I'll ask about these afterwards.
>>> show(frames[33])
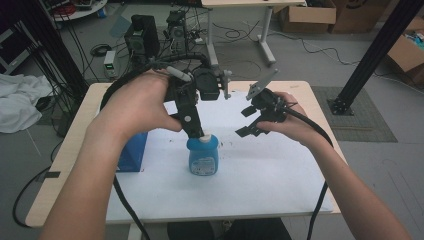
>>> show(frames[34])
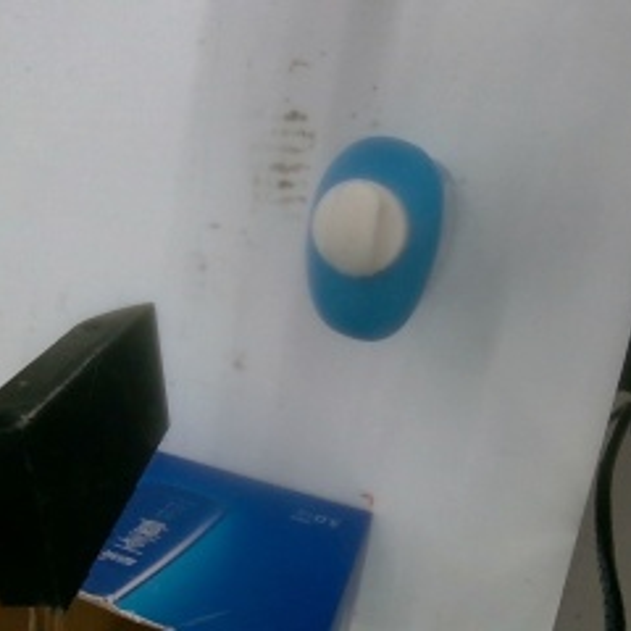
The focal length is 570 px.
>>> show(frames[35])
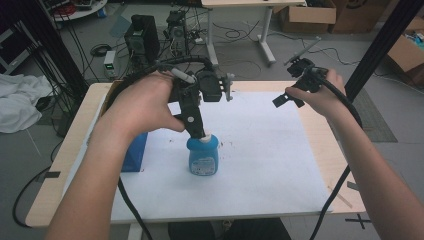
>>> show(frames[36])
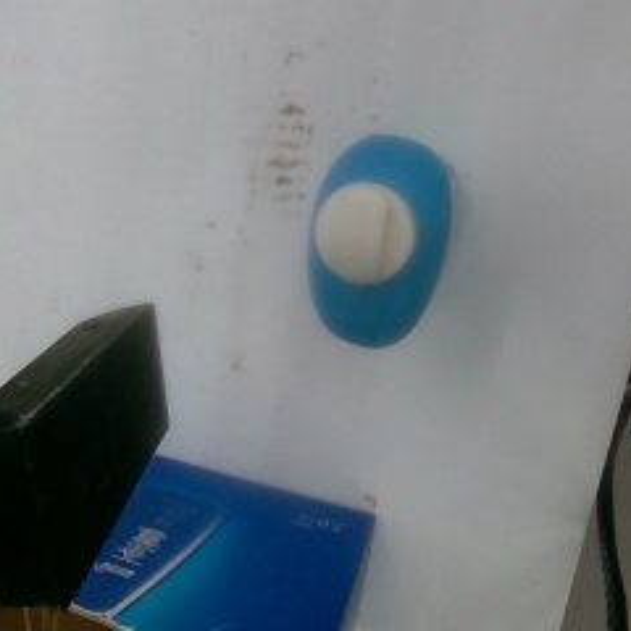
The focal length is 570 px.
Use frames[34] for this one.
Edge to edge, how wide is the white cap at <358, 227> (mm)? The physical width of the white cap at <358, 227> comes out to 32 millimetres.
